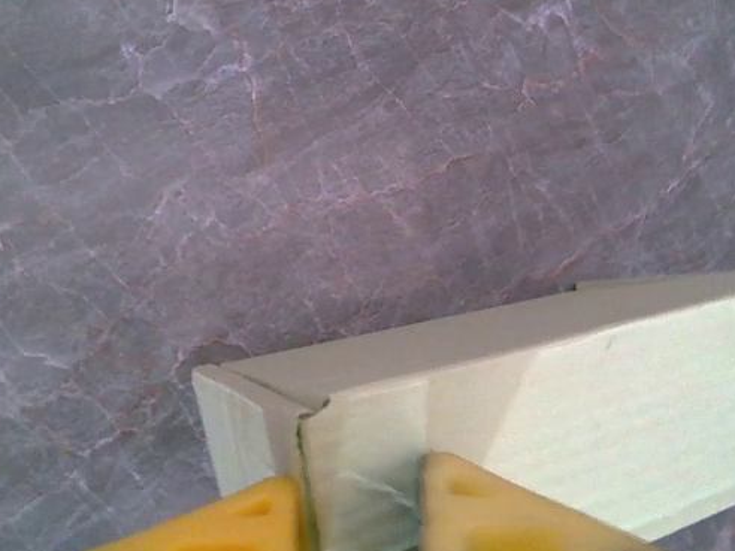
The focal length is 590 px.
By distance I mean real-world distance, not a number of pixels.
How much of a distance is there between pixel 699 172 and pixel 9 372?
0.917 ft

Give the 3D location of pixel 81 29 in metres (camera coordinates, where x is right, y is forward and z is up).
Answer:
(-0.082, 0.166, 0.071)

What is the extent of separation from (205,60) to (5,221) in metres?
0.075

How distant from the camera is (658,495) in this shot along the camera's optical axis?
12.0 cm

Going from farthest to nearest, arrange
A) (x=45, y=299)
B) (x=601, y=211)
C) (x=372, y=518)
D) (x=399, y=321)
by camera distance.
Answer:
(x=601, y=211)
(x=399, y=321)
(x=45, y=299)
(x=372, y=518)

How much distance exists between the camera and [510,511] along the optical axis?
0.070m

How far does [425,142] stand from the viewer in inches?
8.26

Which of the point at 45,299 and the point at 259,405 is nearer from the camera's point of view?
the point at 259,405

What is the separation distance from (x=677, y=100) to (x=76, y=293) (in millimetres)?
255

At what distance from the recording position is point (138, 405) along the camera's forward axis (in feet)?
0.551

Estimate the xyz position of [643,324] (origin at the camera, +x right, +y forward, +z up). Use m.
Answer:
(0.051, 0.111, -0.009)

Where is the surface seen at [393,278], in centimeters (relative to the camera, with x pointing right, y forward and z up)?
(0.9, 20.3, -0.1)

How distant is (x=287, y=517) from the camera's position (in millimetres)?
74

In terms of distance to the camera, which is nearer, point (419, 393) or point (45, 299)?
point (419, 393)

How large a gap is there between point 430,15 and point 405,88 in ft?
0.099

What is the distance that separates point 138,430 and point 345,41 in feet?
0.463

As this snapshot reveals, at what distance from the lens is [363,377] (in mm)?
98

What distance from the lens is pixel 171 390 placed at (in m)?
0.172

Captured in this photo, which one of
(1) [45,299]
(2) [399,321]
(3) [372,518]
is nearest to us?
(3) [372,518]

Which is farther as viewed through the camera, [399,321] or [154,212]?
[399,321]

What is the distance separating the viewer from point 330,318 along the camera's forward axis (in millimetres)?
193

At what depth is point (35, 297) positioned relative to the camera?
0.520 feet

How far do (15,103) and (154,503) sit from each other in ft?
0.393
